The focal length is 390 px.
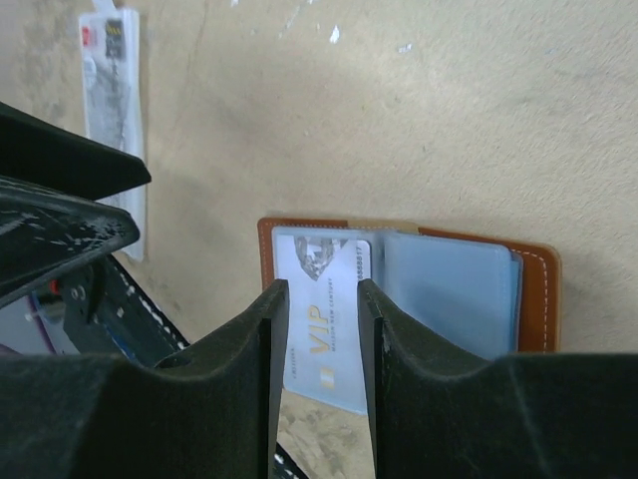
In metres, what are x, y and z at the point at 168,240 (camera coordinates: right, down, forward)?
(-0.114, -0.003, 0.285)

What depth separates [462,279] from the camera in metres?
0.140

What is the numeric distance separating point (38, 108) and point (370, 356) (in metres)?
0.424

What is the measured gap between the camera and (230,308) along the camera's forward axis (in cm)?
25.9

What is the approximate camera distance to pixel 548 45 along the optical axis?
0.135 meters

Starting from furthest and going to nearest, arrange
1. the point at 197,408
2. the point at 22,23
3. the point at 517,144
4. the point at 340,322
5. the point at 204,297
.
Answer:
the point at 22,23 > the point at 204,297 > the point at 340,322 > the point at 517,144 > the point at 197,408

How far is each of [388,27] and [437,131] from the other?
0.163 feet

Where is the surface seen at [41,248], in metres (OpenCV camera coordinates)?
(-0.102, 0.001, 0.139)

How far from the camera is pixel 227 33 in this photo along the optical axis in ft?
0.714

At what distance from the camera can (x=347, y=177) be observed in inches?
7.49

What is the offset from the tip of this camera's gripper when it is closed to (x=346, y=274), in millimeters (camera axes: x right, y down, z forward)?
(11, -2, 36)

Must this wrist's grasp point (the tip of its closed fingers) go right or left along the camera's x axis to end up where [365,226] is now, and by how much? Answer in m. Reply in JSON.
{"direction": "right", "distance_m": 0.020}

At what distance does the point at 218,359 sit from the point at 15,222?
0.351ft

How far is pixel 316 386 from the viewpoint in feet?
0.689

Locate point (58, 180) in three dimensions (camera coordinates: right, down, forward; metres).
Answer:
(-0.126, -0.030, 0.182)

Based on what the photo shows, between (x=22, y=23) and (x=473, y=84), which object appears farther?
(x=22, y=23)

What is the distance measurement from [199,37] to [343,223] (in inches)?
5.71

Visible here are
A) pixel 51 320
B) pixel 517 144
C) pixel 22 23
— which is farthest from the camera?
pixel 51 320

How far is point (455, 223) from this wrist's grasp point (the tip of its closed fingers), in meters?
0.063

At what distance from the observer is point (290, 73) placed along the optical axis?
198 mm

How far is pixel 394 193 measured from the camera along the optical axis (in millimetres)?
178

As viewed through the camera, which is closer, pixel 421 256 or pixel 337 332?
pixel 421 256

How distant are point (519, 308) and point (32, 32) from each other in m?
0.448

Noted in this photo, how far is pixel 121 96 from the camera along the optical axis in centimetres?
27.6

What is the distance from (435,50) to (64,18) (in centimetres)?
31.8

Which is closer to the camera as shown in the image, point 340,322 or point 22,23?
point 340,322

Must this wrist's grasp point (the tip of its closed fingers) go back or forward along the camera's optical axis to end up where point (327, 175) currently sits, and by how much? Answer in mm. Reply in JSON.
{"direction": "forward", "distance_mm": 47}
